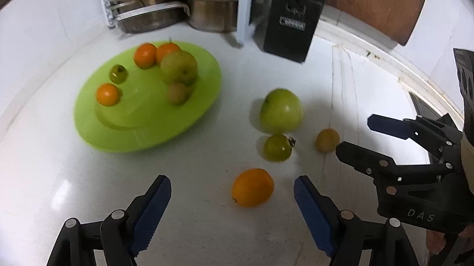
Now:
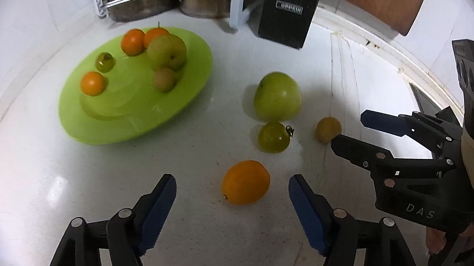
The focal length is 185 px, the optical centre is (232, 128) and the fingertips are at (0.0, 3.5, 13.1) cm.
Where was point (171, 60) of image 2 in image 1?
[183, 75]
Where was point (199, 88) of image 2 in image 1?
[210, 102]
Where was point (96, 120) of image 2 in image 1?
[112, 129]
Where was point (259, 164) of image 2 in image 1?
[265, 171]
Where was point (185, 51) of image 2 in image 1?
[196, 66]
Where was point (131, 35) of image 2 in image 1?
[143, 49]
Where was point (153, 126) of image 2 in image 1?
[168, 137]
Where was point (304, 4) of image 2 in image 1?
[306, 20]
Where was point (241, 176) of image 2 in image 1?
[249, 182]
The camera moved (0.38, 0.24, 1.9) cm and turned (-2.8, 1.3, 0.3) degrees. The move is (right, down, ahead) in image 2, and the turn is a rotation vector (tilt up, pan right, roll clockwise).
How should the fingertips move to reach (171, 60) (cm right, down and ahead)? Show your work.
Same point in image 1: (183, 75)
Lens distortion: small
Without the rotation = (183, 75) rotated by (2.8, -1.3, -0.3) degrees = (177, 65)
Disparity in x = 177 - 171 = 6 px, too small to triangulate
Estimated depth: about 19.1 cm
Right of the camera: about -7.0 cm
Down from the camera: about -7.6 cm
Offset = (right, down, depth) - fingertips = (-7.0, -7.6, 19.1) - (0.0, 3.5, 13.1) = (-7.0, -11.1, 6.0) cm
Between the fingers? no
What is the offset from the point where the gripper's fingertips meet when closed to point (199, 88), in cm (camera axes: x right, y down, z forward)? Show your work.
Same point in image 1: (210, 102)
Lens distortion: small
Without the rotation = (210, 102) rotated by (2.8, -1.3, -0.3) degrees = (205, 93)
Disparity in x = 205 - 199 = 6 px, too small to triangulate
Estimated depth: about 18.4 cm
Right of the camera: about -3.4 cm
Down from the camera: about -4.1 cm
Offset = (right, down, depth) - fingertips = (-3.4, -4.1, 18.4) - (0.0, 3.5, 13.1) = (-3.4, -7.6, 5.3) cm
Between the fingers? no
